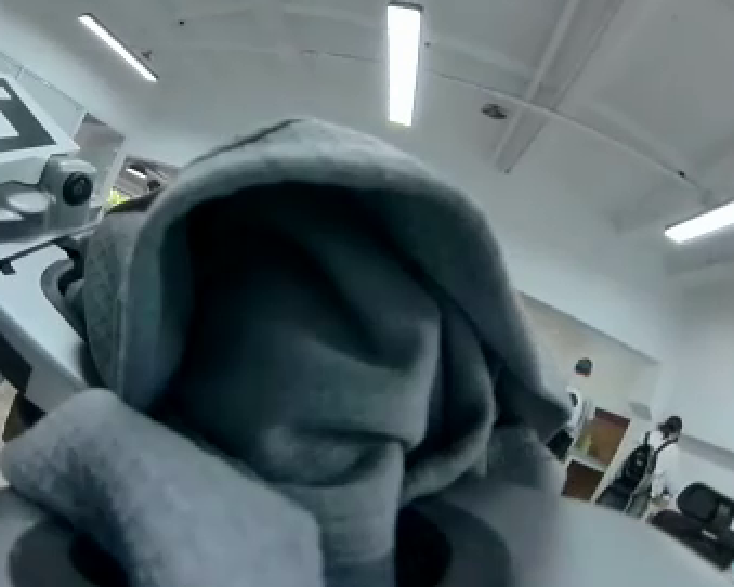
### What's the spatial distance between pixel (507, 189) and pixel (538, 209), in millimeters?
~432 mm.

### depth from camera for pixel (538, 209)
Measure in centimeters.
~395 cm.

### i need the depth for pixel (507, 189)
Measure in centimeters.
~396 cm.

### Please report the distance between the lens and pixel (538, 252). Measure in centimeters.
~394 cm.

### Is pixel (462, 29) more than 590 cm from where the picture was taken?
No.

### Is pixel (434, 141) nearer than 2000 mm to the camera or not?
No.

